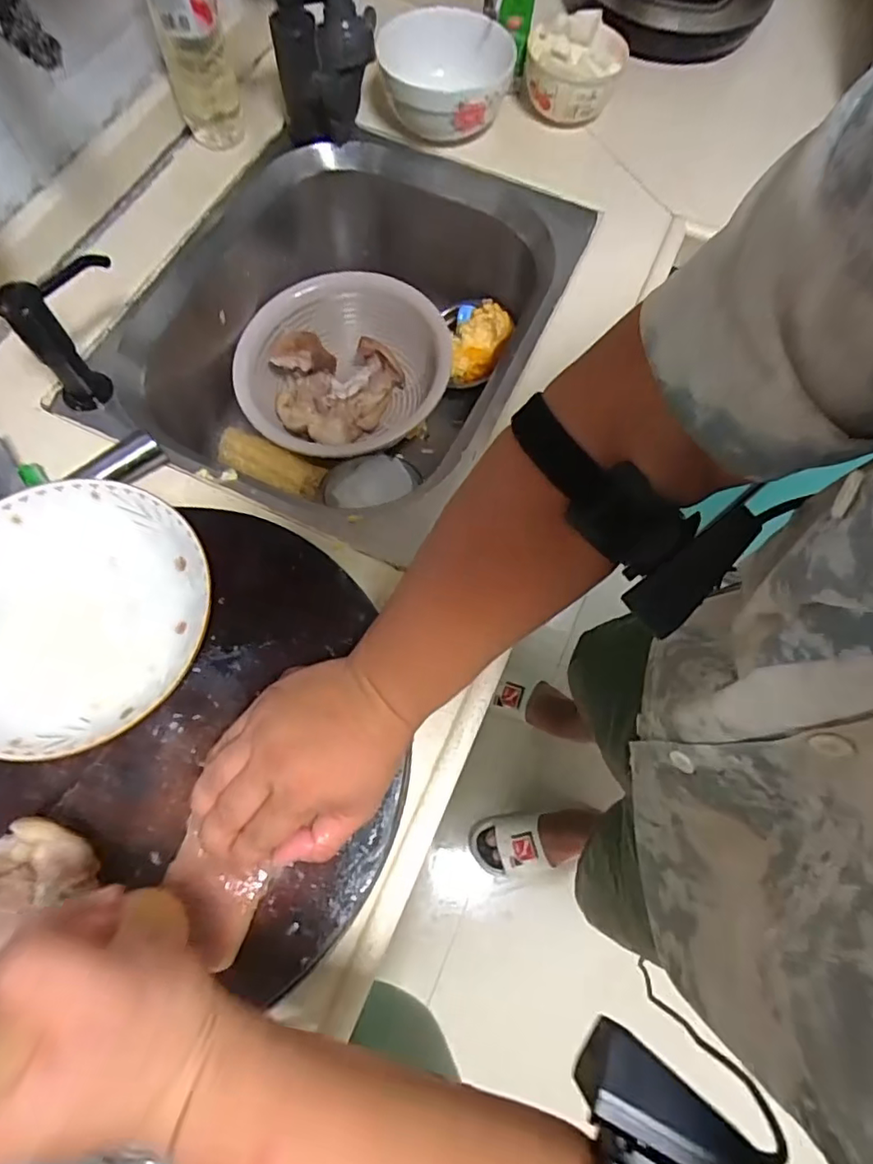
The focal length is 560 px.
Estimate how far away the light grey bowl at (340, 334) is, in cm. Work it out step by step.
Endpoints: (232, 364), (452, 364)
Physical size ≈ 28.8 cm
Size in pixels = 452 − 232 = 220 px
Depth = focal length × physical size / size in pixels = 560 × 28.8 / 220 = 73.3 cm
